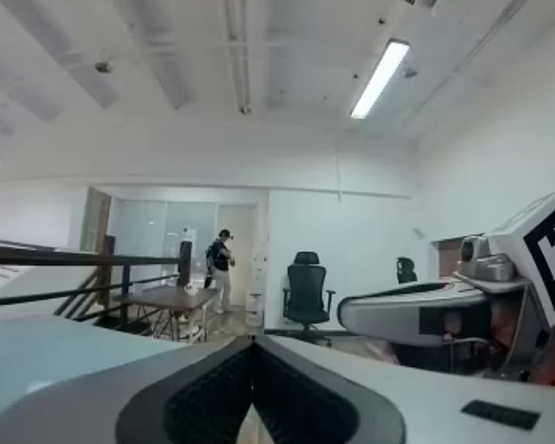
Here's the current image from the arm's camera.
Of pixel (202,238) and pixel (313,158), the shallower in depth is pixel (313,158).
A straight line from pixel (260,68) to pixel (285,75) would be 0.47 meters long.
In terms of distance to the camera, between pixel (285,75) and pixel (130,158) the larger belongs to pixel (130,158).
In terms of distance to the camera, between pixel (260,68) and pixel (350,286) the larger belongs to pixel (350,286).
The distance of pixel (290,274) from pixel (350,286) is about 1.06 meters.
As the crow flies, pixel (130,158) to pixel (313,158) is 3.13 meters.
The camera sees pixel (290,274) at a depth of 3.37 meters.
